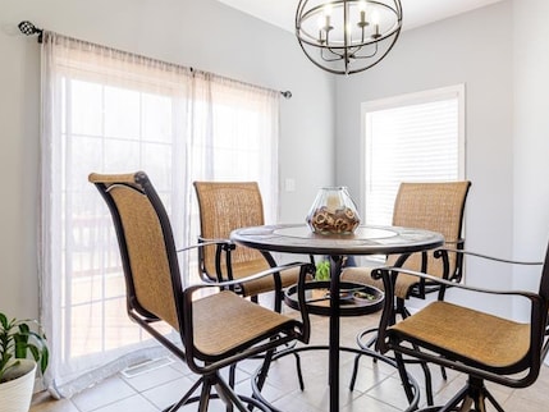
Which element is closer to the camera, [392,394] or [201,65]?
[392,394]

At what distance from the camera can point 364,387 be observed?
2262 millimetres

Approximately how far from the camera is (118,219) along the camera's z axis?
146 cm

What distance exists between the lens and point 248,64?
3254mm

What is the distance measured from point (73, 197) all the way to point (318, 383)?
1.80 meters

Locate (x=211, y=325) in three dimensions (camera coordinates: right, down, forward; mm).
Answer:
(-243, 465, 1521)

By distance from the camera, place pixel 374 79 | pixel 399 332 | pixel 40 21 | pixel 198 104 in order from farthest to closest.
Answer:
pixel 374 79
pixel 198 104
pixel 40 21
pixel 399 332

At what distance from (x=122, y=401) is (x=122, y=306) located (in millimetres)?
560

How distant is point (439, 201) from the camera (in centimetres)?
241

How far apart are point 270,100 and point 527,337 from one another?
259 centimetres

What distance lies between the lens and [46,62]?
2129 millimetres

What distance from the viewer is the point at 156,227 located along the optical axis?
1209mm

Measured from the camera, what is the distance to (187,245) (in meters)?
2.74

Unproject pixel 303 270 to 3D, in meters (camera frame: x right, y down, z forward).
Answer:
(0.11, 0.24, 1.43)

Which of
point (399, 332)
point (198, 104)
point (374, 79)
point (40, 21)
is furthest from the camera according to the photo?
point (374, 79)

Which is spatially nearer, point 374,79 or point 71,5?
point 71,5

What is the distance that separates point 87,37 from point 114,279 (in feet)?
4.89

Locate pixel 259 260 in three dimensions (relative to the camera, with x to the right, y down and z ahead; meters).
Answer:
(-0.10, 0.36, 2.59)

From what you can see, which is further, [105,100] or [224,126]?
[224,126]

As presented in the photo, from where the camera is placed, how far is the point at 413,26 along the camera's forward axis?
11.4 feet

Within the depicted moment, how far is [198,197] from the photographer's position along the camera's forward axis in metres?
2.39

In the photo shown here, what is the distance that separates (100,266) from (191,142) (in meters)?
1.04

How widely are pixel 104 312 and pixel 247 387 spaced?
3.23ft
